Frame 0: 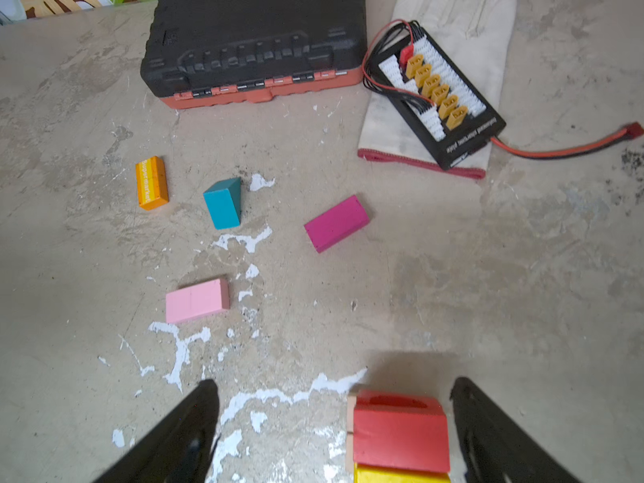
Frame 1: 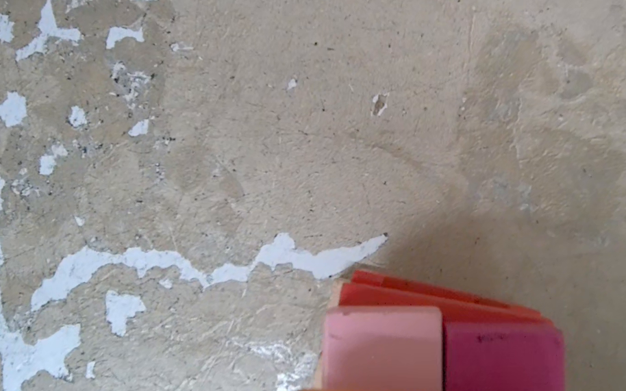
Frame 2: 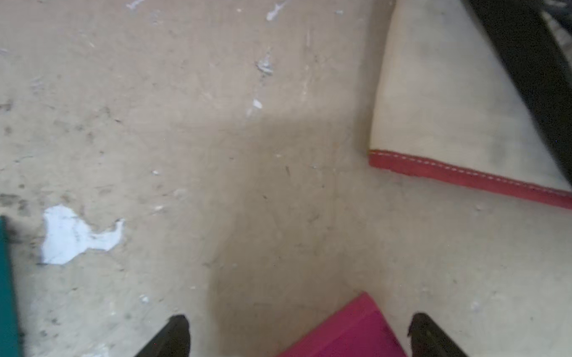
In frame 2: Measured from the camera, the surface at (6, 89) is 11.4 centimetres away.
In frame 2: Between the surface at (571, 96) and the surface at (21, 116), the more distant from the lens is the surface at (21, 116).
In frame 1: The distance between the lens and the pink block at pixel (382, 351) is 11.1 centimetres.
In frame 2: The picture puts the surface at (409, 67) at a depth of 10.2 centimetres.
